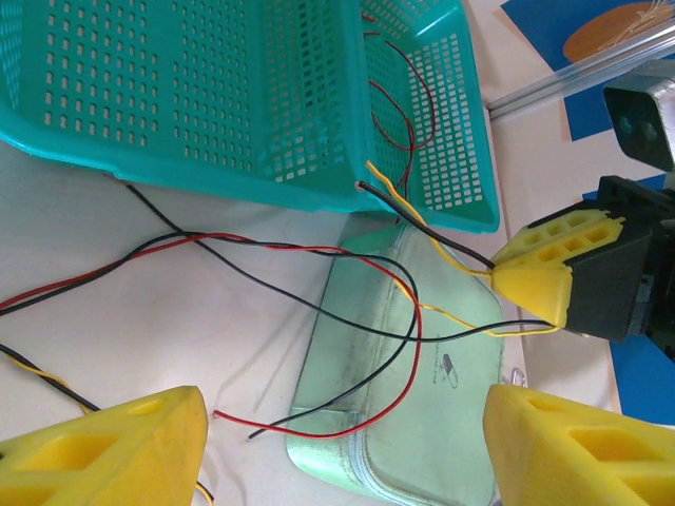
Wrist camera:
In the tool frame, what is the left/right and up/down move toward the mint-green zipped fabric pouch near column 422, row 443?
7.2 centimetres to the right / 23.9 centimetres down
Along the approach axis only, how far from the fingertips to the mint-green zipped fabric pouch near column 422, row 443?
18.8 centimetres
